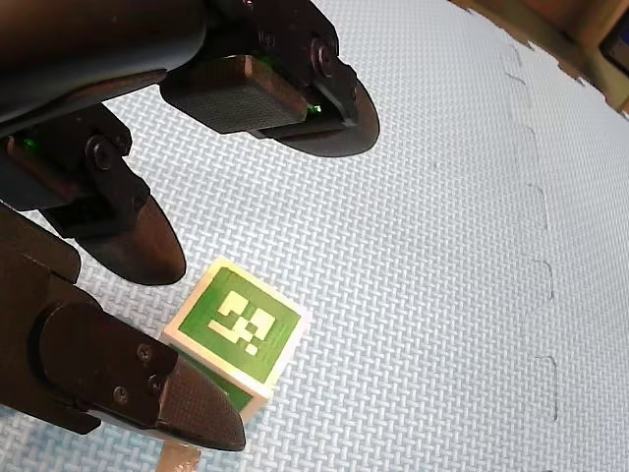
Q: Please determine whether the spot at (426, 205) is closer to the camera than the spot at (523, 25). Return a boolean.
A: True
Q: Could you work out the distance between the spot at (389, 292) and the spot at (523, 25) in mm?
A: 2244
Q: Work out how far the spot at (405, 123) is from the camera's viewpoint. (in mm)
A: 341
Q: How far from the camera would you say the spot at (389, 292) is in mm?
A: 264
Q: The spot at (548, 167) — depth in mm?
A: 377
Q: Not the pixel distance, the real one: how far is the spot at (426, 205) from the spot at (548, 167) in mm?
A: 128
